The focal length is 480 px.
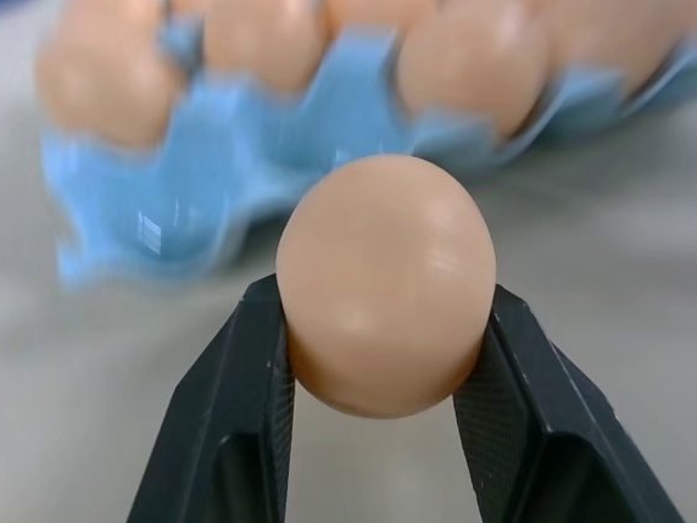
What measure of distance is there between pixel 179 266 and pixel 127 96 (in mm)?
55

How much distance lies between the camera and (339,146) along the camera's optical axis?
14.1cm

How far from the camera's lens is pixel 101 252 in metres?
0.113

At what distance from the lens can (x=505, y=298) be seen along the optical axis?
0.271 feet

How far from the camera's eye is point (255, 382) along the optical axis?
0.065m

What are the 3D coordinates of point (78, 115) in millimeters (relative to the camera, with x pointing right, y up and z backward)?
(-77, 42, -133)

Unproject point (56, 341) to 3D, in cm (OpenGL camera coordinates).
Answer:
(-7.5, -2.1, -12.0)

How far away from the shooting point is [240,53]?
0.469ft

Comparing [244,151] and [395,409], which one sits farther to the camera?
[244,151]

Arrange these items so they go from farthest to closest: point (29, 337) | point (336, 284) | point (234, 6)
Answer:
point (234, 6)
point (29, 337)
point (336, 284)

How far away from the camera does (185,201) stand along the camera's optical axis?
128 millimetres

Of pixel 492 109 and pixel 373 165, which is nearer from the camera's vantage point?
pixel 373 165

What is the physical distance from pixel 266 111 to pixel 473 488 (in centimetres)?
11.1

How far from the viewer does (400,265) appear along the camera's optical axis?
0.074m

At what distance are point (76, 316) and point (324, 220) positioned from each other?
86 millimetres

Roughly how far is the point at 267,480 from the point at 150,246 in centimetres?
7.5

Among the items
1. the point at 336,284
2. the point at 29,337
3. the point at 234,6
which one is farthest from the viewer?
the point at 234,6

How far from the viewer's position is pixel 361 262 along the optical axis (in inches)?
2.95

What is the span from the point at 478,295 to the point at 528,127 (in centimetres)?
8.4

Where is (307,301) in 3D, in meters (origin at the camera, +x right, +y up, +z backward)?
(-0.007, -0.006, -0.076)

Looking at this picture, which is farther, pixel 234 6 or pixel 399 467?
pixel 234 6

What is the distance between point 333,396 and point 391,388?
0.41 inches

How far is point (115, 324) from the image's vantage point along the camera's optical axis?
4.82 inches
